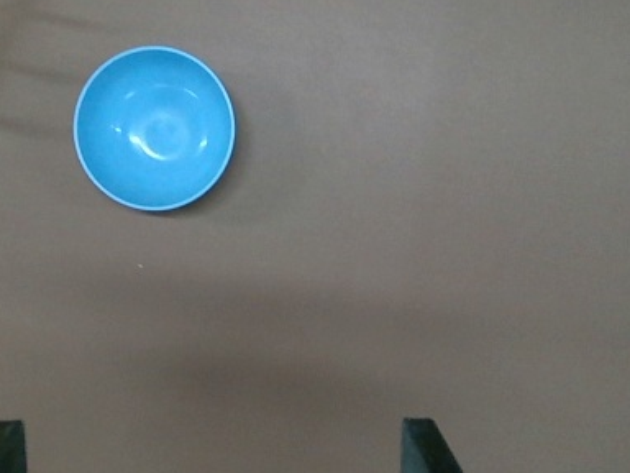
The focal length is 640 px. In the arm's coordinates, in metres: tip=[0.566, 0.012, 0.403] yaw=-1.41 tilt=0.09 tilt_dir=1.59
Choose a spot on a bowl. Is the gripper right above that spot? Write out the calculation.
Bowl: pixel (155, 125)
Going straight down, the gripper lands at: (284, 225)
Error right in the image ≈ -0.111 m
Error up in the image ≈ 0.091 m
Image right, in the arm's axes = (cos(yaw), sin(yaw)) = (cos(-1.41), sin(-1.41)) = (0.160, -0.987)
Image up, in the arm's axes = (-sin(yaw), cos(yaw)) = (0.987, 0.160)
Move = error right * image right + error up * image up = -0.111 * (0.160, -0.987) + 0.091 * (0.987, 0.160) = (0.072, 0.124) m
Goal = tip + move = (0.566, 0.012) + (0.072, 0.124) = (0.638, 0.136) m
Distance to move = sqrt(0.072^2 + 0.124^2) = 0.143 m
Lined up (within 0.02 m)? 0.143 >= 0.02, so no
